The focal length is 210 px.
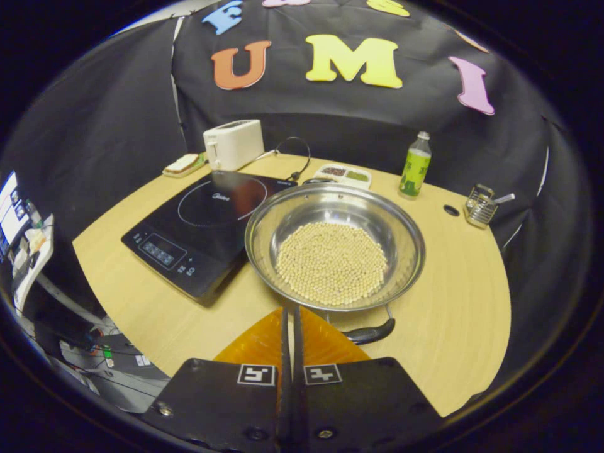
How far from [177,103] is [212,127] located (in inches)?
10.88

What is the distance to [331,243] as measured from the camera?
1.186 ft

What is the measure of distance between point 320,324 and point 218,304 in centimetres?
21.2

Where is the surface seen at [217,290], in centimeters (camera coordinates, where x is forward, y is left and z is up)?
(28.4, 13.3, -11.5)

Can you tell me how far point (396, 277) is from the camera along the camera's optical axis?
0.914ft

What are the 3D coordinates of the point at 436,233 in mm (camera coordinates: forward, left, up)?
(401, -320, -17)

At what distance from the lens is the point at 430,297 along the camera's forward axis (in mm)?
274

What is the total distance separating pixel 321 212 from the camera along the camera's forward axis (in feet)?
1.318

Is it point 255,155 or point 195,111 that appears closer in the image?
point 255,155

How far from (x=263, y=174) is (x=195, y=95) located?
69.7cm

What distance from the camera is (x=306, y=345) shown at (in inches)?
3.69

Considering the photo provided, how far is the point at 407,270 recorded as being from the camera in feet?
0.882

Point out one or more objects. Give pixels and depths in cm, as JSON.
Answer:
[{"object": "cooktop", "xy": [198, 229], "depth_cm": 31.8}, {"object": "green bottle", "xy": [416, 165], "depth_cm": 43.5}, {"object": "pot", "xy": [334, 245], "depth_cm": 35.8}]

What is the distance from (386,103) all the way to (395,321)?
750 millimetres

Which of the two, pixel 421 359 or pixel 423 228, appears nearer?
pixel 421 359

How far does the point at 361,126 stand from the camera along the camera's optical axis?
2.134 ft

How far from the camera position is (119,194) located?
77.5 cm

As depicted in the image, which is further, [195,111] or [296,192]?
[195,111]
